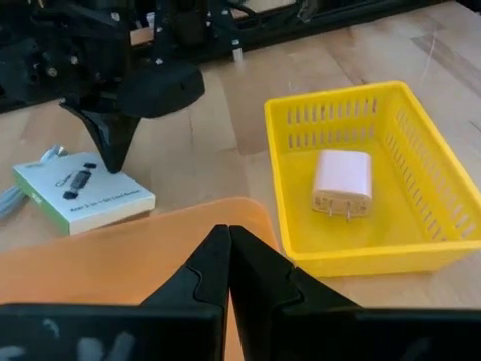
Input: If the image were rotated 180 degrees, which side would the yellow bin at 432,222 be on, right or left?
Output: Left.
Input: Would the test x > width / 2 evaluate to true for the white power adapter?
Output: Yes.
